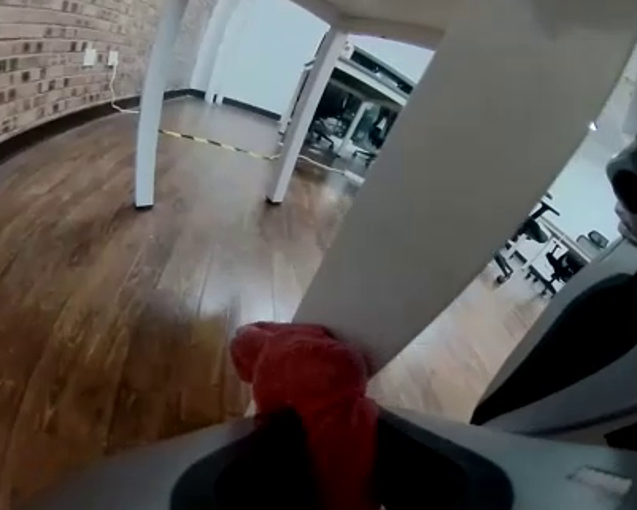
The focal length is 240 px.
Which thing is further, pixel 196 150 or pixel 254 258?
pixel 196 150

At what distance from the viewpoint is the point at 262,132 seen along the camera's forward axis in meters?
2.15

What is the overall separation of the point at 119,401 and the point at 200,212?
590 millimetres

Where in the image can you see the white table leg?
(455, 164)

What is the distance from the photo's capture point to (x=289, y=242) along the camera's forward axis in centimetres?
78.6

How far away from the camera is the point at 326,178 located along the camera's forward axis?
5.443 ft

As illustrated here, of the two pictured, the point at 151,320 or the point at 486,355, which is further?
the point at 486,355

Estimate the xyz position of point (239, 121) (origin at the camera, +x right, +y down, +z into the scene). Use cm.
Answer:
(-78.8, -134.2, 224.8)

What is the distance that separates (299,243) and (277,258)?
0.14 m

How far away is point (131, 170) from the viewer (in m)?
0.78

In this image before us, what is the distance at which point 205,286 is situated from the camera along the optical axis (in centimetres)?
50.1

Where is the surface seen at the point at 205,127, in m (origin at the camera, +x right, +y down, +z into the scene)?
(-0.824, -0.949, 1.626)

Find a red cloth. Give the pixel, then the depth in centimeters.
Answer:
(313, 434), 7.1 centimeters

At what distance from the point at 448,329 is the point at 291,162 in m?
0.85

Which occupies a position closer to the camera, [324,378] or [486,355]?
[324,378]

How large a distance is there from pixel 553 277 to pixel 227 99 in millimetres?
5129

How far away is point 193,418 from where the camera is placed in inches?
11.18

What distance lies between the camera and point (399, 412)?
0.259 ft

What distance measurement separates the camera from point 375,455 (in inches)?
2.80
